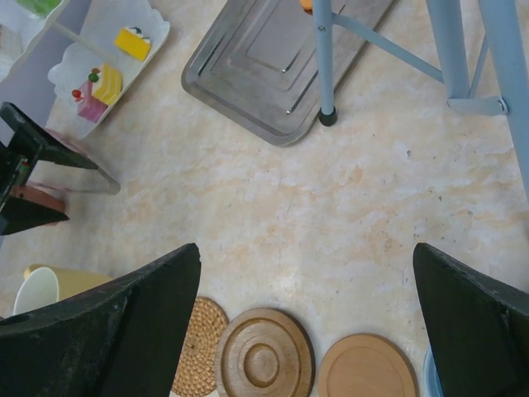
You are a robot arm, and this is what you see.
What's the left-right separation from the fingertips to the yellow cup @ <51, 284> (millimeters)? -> Left by 298 millimeters.
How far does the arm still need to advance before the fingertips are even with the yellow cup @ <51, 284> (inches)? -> 4.2 inches.
